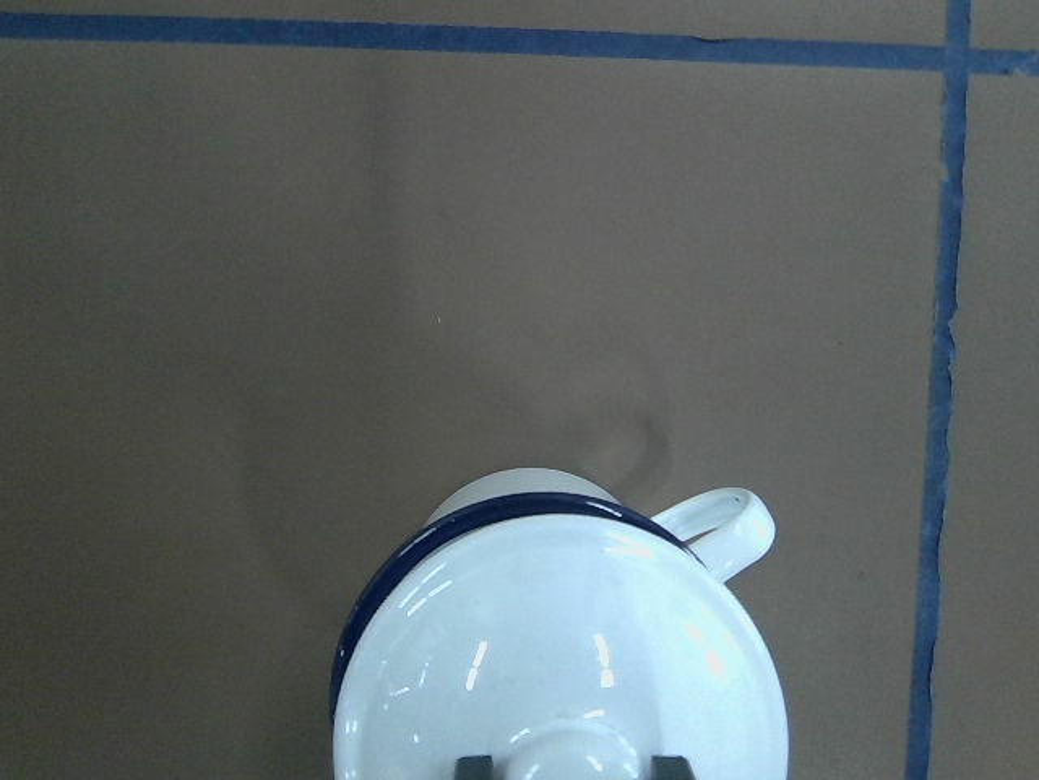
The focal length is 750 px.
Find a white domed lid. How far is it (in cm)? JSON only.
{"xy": [569, 649], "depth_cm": 14.9}
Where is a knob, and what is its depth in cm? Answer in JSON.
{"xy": [569, 749], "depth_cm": 14.1}
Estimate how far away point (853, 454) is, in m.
0.300
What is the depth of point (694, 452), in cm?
29.8
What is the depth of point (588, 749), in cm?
14.2
